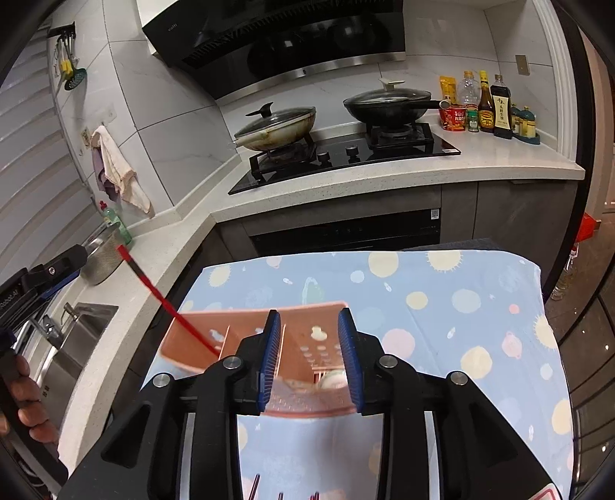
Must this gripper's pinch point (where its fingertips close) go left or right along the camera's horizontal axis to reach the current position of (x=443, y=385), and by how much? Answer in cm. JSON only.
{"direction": "right", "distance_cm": 4.5}

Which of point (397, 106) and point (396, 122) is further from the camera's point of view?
point (396, 122)

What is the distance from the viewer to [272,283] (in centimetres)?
43.4

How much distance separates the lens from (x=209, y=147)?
2.951 ft

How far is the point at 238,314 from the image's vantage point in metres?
0.216

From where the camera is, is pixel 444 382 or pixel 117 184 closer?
pixel 444 382

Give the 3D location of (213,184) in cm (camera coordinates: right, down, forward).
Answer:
(-39.9, -31.1, 90.2)

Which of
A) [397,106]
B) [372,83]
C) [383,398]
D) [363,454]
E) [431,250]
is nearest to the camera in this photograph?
[383,398]

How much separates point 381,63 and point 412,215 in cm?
74.8

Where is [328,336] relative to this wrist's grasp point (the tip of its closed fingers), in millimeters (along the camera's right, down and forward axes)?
(18, 39, 93)

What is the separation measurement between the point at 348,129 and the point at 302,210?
0.588 metres

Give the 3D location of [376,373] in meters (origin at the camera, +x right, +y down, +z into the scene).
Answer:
(0.023, 0.039, 0.073)

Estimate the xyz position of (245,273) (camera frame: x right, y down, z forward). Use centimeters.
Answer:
(-12.9, 2.9, 47.0)

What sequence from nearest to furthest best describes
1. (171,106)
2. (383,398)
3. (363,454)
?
(383,398) → (363,454) → (171,106)

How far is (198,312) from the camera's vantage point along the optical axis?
0.228 metres

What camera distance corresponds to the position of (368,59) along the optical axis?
70.8 centimetres

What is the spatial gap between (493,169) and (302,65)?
824 millimetres

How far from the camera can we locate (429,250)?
1.239 ft

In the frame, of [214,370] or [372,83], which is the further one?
[372,83]

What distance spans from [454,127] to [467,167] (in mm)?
434

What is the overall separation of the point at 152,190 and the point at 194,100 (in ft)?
1.554

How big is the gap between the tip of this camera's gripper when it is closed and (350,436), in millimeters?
190

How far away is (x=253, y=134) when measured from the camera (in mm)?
698

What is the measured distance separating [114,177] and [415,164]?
0.942 m

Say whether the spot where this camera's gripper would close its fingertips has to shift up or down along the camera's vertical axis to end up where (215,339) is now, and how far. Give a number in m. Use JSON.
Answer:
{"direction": "down", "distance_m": 0.058}

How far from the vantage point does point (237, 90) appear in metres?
0.856

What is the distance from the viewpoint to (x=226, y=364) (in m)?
0.075
